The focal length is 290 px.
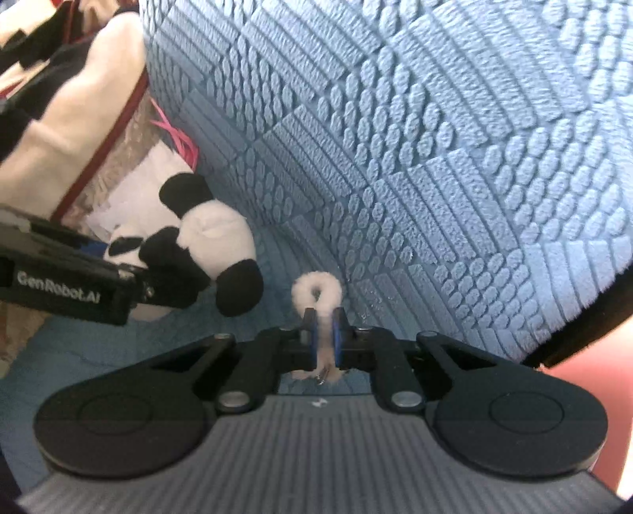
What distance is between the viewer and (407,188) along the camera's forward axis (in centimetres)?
15.3

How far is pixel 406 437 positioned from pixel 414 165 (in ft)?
0.424

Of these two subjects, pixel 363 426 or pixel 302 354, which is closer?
pixel 363 426

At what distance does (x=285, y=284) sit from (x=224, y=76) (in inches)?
6.21

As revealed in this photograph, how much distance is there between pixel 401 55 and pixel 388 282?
5.61 inches

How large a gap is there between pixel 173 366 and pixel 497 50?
0.519ft

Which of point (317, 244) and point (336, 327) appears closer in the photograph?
point (336, 327)

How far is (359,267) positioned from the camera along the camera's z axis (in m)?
0.207

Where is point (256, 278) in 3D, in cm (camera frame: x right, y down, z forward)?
(-3.7, 1.7, 16.5)

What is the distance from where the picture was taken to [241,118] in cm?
18.2

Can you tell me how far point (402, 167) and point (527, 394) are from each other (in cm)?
12.5

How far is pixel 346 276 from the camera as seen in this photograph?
21.5cm

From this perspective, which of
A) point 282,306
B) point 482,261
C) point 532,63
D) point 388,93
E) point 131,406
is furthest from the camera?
point 282,306

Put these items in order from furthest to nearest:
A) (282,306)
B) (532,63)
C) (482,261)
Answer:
(282,306), (482,261), (532,63)

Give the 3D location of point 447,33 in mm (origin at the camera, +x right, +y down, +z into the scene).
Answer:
(52, -89, 88)

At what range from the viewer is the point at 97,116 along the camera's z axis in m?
0.163

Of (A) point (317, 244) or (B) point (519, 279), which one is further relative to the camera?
(A) point (317, 244)

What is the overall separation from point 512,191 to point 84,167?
0.944ft

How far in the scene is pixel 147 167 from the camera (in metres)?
0.218

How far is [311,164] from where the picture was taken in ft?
0.590

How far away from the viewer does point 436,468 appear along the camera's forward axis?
36 mm

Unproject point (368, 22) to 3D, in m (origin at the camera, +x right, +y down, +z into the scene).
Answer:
(0.021, -0.103, 0.103)

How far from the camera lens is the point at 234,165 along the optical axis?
218 mm
